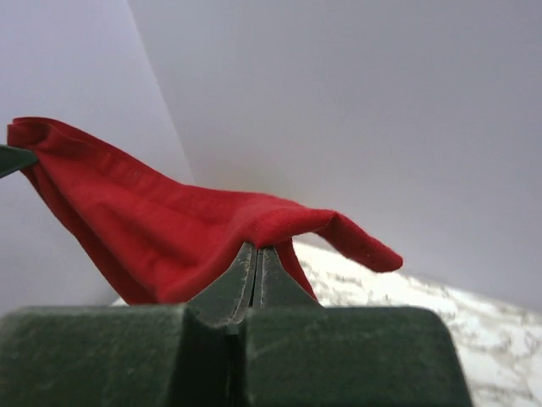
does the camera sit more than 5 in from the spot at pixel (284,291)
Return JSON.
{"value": false}
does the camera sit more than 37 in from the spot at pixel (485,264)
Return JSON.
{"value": false}
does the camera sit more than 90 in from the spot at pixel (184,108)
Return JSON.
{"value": false}
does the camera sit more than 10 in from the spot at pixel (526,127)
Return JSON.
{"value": true}
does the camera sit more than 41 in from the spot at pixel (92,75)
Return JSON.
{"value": false}
